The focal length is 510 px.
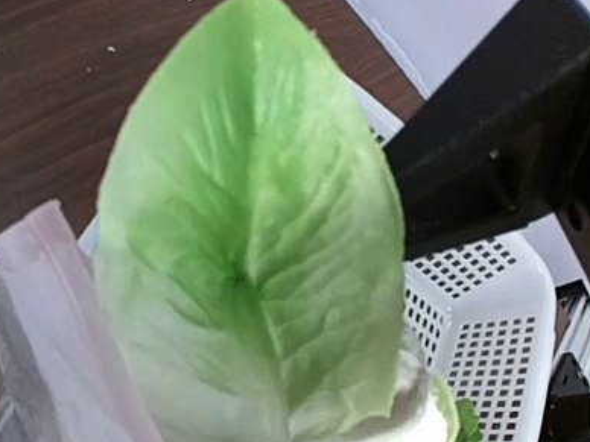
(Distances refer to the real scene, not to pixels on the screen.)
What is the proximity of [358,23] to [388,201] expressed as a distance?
0.577 meters

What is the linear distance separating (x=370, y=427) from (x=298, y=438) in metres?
0.015

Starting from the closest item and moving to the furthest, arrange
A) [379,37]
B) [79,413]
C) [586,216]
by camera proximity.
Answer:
[79,413] < [586,216] < [379,37]

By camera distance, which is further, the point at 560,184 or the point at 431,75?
the point at 431,75

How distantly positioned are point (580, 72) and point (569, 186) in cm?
4.5

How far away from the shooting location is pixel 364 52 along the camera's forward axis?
58.9 cm

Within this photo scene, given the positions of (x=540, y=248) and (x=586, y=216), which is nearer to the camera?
(x=586, y=216)

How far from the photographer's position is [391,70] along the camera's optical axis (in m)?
0.603

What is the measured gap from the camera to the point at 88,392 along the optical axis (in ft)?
0.239

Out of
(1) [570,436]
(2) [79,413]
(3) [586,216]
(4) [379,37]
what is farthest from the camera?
(4) [379,37]

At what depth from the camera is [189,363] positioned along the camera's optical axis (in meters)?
0.085

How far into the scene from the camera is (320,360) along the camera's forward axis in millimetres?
92

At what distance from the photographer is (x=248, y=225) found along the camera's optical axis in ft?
0.261

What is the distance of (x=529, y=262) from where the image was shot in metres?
0.433

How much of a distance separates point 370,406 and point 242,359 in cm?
2.7

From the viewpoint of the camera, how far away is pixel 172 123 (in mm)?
70

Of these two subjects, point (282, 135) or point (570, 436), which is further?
point (570, 436)

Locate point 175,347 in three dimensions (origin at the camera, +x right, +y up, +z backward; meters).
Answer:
(-0.021, -0.022, -0.085)

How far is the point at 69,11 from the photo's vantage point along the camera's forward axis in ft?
1.329

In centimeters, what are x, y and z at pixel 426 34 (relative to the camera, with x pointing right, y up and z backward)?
(16.8, 24.4, -62.1)

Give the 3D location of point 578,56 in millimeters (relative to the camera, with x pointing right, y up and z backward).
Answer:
(50, 30, -78)

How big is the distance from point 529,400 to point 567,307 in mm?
345
